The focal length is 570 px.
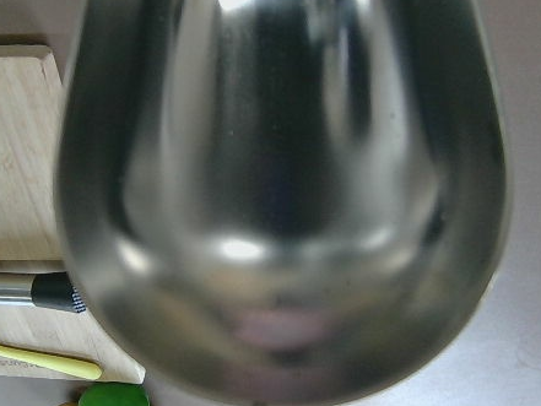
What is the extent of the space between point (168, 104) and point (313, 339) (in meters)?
0.051

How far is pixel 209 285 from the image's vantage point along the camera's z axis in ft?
0.317

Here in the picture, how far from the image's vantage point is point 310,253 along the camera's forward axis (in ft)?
0.327

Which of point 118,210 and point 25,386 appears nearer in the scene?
point 118,210

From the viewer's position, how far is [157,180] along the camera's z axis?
10.4 cm

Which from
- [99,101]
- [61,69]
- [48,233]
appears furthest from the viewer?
[48,233]

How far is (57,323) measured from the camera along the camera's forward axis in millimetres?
460

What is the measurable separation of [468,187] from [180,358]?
0.098 metres

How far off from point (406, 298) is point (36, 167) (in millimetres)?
304

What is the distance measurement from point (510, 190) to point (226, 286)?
0.921ft

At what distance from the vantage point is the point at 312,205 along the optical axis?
0.103 meters

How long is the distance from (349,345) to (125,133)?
5.7 centimetres

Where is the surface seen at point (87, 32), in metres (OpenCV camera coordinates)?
(-0.040, -0.038, 0.124)

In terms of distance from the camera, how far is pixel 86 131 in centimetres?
11.2

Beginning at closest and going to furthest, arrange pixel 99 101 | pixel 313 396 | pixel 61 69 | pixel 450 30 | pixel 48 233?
pixel 313 396 → pixel 99 101 → pixel 450 30 → pixel 61 69 → pixel 48 233

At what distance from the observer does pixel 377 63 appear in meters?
0.124

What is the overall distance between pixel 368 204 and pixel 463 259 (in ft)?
0.162

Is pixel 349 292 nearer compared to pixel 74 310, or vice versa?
pixel 349 292

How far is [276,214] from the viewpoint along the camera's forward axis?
0.100 meters

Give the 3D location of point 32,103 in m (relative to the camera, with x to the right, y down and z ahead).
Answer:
(-0.139, -0.058, 0.323)

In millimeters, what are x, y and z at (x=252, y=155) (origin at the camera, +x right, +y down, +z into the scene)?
(-3, -9, 104)

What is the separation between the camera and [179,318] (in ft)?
0.313

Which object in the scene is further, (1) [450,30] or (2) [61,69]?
(2) [61,69]
